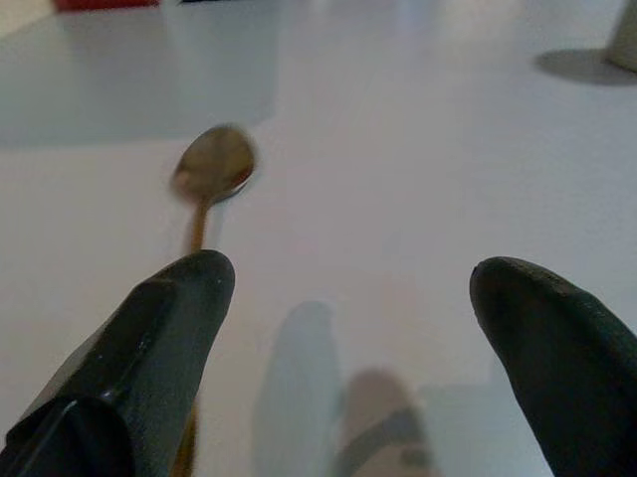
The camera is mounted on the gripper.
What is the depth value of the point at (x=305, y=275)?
150mm
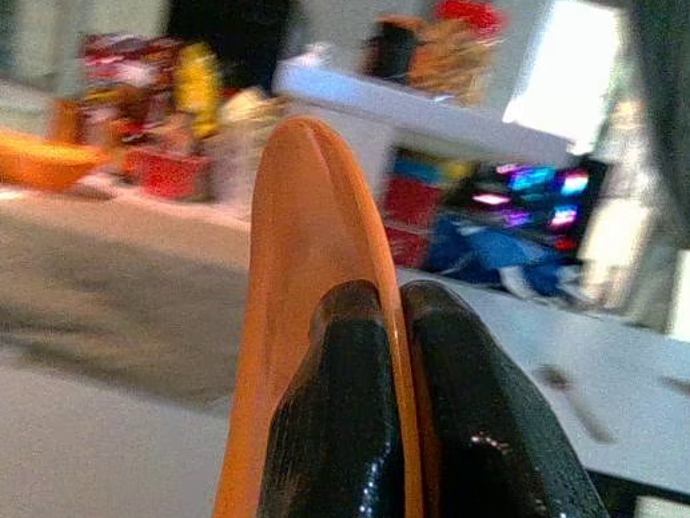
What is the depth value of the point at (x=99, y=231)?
639mm
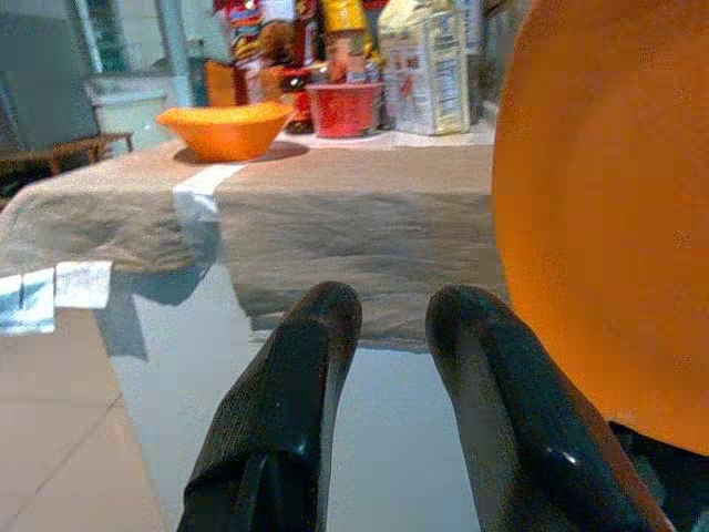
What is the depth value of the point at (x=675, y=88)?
190mm
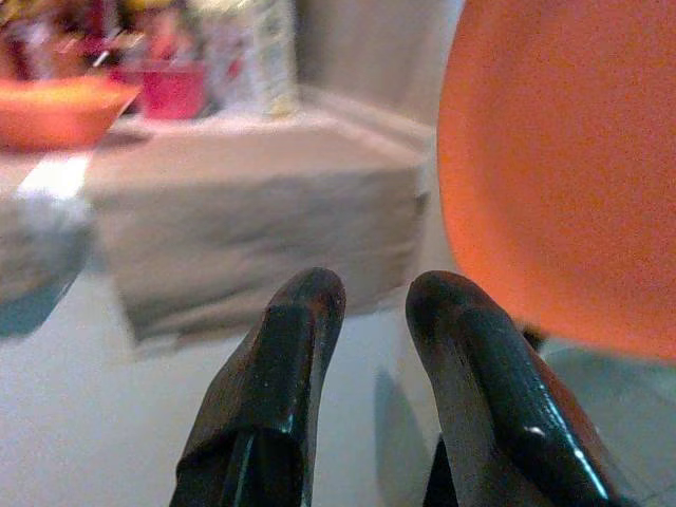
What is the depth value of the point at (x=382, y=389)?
627mm
